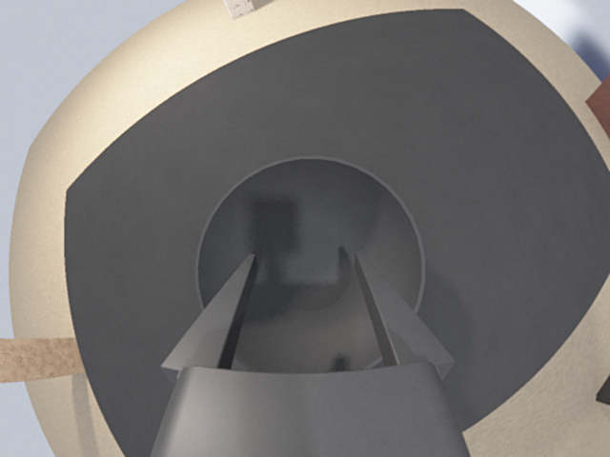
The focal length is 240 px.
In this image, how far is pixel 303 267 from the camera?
220 mm

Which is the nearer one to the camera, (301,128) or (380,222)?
(380,222)

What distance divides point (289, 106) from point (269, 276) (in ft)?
0.684

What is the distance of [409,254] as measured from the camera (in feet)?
0.573

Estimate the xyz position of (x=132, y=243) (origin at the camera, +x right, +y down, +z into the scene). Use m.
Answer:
(-0.233, 0.020, 0.264)

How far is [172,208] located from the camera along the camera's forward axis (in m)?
0.265

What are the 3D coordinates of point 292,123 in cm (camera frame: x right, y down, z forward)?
(-1.5, -12.6, 26.7)

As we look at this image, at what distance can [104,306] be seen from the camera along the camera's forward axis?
0.250 meters

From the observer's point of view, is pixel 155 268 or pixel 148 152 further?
pixel 148 152

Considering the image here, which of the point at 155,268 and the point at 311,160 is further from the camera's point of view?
the point at 155,268

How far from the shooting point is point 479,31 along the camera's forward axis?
11.03 inches

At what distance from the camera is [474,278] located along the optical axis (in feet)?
0.636

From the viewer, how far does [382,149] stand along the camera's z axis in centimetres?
24.1

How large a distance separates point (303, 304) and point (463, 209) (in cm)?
19.0

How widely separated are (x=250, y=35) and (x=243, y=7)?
1.754 ft

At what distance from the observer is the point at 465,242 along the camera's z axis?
0.204 metres

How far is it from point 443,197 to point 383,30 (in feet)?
1.054
